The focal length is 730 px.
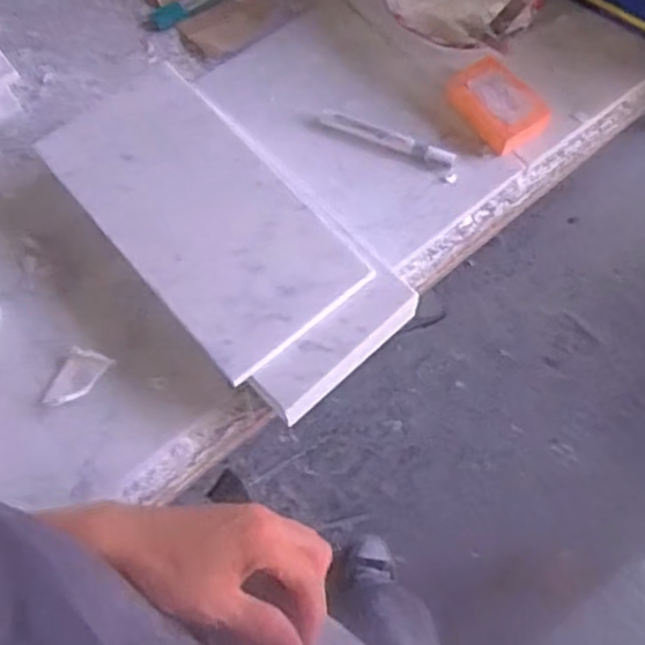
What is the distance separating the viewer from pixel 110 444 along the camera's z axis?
641mm

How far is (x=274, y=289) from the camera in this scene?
62.0cm

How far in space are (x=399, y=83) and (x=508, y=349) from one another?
2.799ft

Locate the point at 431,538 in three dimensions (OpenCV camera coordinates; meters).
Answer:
(0.200, 0.394, 1.345)

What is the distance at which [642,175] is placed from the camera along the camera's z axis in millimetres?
1664

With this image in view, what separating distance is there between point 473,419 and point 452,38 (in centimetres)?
86.2

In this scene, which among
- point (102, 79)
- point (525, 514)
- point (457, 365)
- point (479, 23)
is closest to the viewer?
point (479, 23)

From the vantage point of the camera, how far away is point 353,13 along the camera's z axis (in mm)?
816

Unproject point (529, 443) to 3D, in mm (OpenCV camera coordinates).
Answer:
(401, 233, 1411)

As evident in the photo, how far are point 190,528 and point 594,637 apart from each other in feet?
1.58

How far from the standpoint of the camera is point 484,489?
1.37 metres

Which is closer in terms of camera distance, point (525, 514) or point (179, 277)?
point (179, 277)

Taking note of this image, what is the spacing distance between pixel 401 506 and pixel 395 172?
0.82 meters

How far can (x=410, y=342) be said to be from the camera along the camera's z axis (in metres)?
1.51

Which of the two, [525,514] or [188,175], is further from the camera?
[525,514]

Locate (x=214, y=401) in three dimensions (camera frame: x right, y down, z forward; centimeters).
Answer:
(-9.4, 6.9, 64.4)

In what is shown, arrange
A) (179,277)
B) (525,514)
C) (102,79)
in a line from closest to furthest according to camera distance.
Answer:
(179,277) < (102,79) < (525,514)

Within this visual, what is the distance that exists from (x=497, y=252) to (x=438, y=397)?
368 millimetres

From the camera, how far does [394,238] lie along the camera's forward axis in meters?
0.71

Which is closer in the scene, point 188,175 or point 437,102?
point 188,175

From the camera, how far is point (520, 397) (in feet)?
4.80

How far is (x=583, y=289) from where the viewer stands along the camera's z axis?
5.128ft

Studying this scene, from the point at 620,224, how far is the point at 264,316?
4.112 ft
